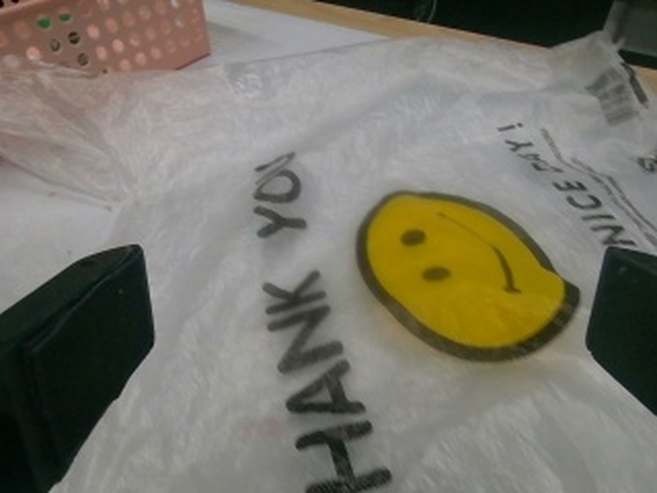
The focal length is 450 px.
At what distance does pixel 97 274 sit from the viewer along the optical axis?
74 millimetres

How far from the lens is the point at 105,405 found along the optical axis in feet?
0.237

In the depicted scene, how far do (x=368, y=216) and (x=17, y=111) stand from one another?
0.773 feet

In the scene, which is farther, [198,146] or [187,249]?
[198,146]

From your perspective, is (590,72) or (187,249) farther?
(590,72)

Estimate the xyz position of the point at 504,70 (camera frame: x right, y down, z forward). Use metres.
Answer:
(0.121, -0.120, 0.304)

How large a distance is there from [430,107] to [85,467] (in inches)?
11.24

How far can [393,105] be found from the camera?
0.321 meters

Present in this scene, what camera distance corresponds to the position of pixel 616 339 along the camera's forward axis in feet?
0.260

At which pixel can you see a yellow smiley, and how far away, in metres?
(460, 274), 0.207 metres

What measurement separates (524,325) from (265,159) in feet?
0.597

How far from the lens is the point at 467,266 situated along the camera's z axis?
0.210 meters

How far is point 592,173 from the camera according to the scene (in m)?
0.248

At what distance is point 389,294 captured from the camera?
205mm

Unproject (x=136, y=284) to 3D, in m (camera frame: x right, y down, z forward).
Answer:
(-0.035, 0.007, 0.082)

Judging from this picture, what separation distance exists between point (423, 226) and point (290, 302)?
0.079 m

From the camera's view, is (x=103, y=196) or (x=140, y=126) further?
(x=140, y=126)

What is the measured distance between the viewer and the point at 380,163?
28.0cm
